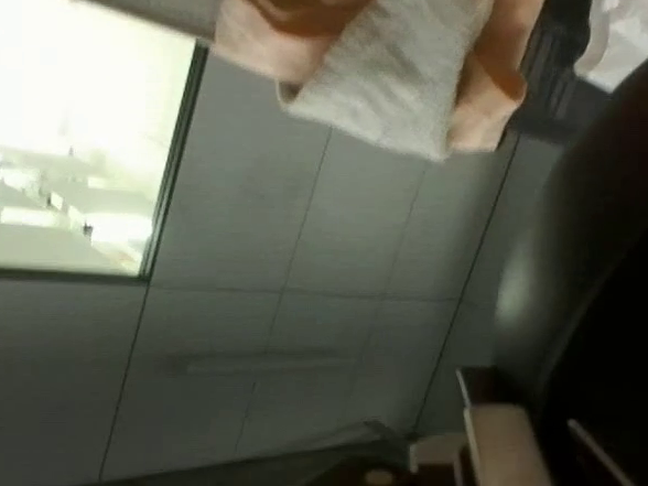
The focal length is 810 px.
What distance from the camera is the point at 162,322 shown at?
361.3 cm

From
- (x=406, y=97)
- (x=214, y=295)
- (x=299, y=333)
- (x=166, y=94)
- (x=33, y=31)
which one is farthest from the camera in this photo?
(x=299, y=333)

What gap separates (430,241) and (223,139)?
4.695ft

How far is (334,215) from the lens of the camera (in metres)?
3.980

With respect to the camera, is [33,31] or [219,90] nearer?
[33,31]

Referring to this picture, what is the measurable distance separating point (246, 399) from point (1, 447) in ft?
3.838

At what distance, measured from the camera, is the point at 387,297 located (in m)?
4.367

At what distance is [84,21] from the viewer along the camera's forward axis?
3.055 m

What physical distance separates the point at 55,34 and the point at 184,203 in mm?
838

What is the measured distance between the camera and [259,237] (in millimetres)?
3778

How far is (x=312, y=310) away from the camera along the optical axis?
410.7cm

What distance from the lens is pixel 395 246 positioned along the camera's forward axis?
4.278 m

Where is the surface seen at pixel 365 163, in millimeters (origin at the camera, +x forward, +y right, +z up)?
(3995, 205, 385)

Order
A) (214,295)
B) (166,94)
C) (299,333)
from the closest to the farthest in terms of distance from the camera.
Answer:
(166,94)
(214,295)
(299,333)

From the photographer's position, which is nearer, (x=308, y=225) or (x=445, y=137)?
(x=445, y=137)

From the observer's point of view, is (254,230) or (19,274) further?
(254,230)

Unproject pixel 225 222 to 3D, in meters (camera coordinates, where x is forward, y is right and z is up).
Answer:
(3.644, -0.436, 0.090)

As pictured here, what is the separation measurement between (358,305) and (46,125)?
73.30 inches

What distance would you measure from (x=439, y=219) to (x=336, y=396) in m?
1.121

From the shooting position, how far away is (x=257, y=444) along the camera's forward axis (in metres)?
4.185

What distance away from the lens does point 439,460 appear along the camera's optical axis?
0.129 meters

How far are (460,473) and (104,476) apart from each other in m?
3.842

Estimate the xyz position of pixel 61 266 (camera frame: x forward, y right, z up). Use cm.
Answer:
(327.4, -104.4, -9.6)
